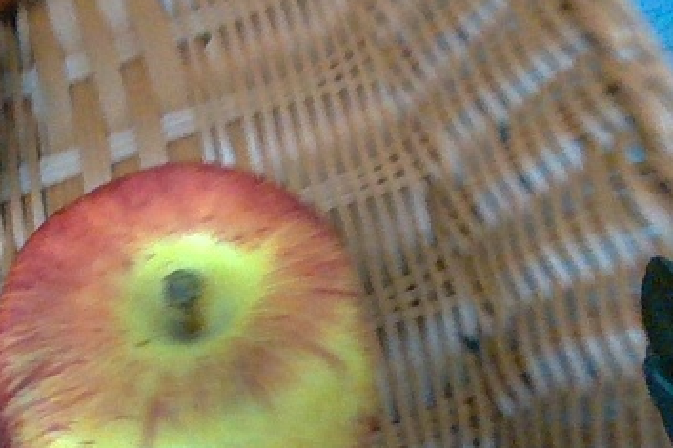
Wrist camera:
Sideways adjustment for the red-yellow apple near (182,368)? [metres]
Estimate: 0.017 metres left.
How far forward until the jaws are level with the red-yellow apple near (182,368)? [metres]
Something like 0.007 metres.
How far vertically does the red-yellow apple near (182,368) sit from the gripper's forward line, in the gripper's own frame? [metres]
Approximately 0.026 metres down.
